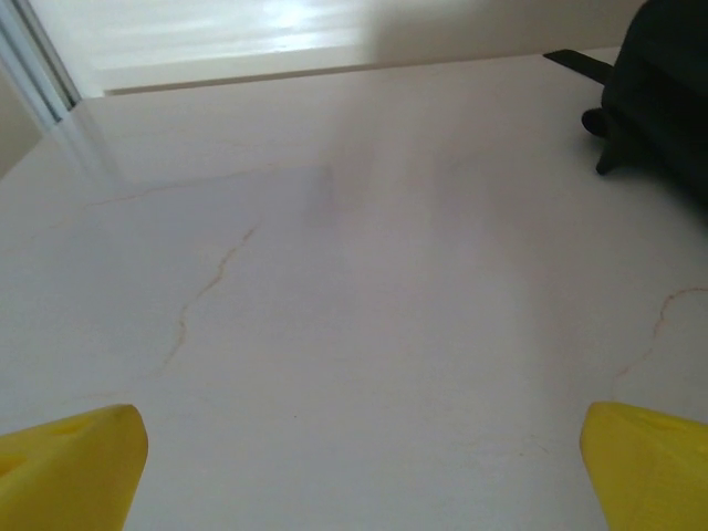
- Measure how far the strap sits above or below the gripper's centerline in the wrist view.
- up by 5.6 cm
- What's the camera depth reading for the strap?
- roughly 37.0 cm
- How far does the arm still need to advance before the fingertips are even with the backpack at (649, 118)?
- roughly 18.9 cm
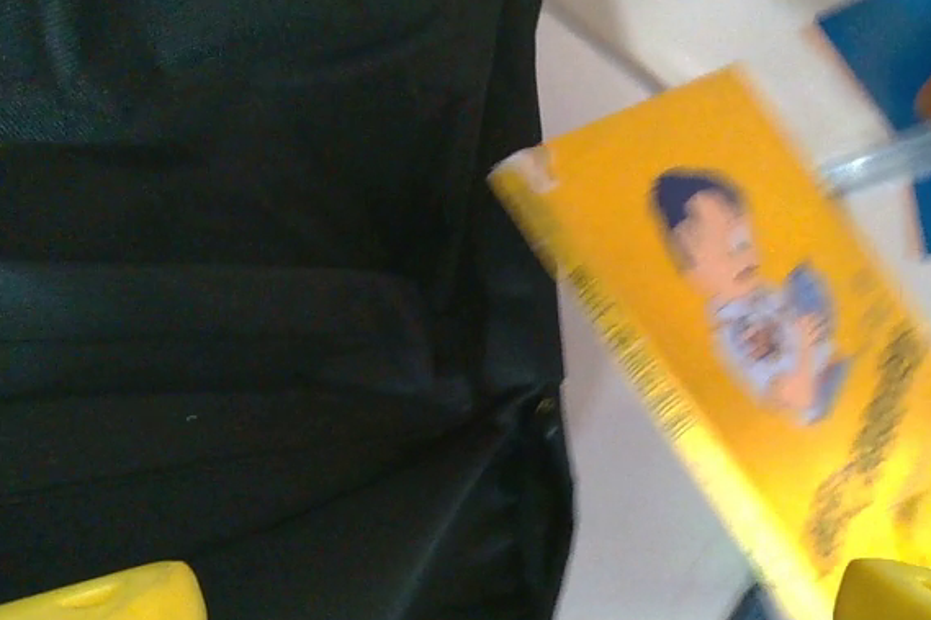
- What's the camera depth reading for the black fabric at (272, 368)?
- roughly 20.9 cm
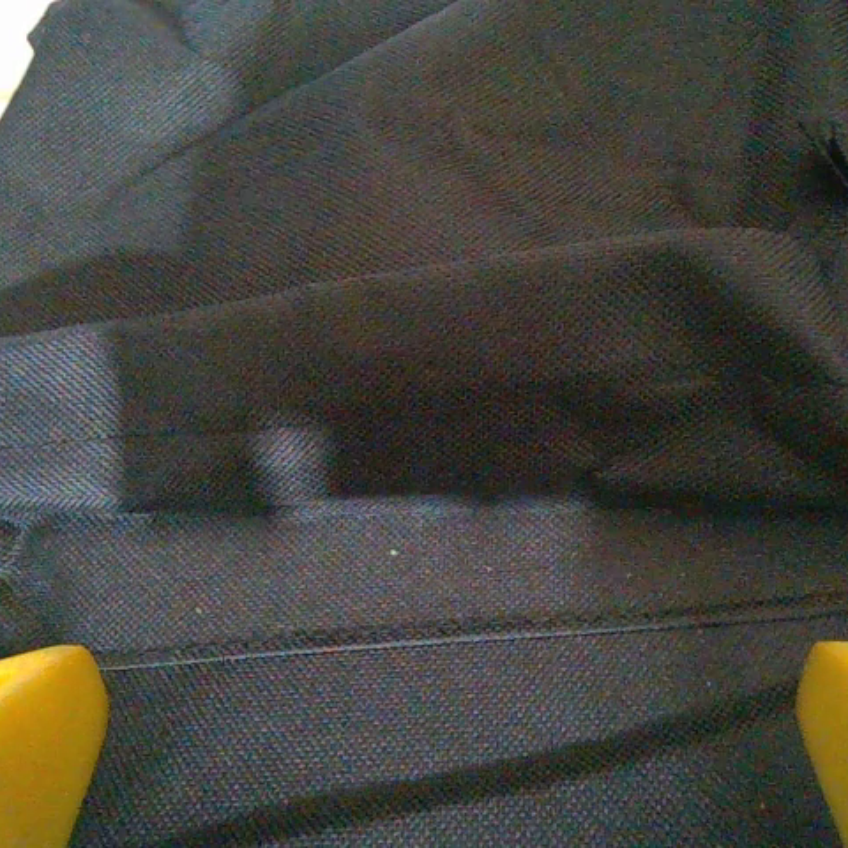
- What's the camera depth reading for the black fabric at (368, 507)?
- roughly 13.9 cm
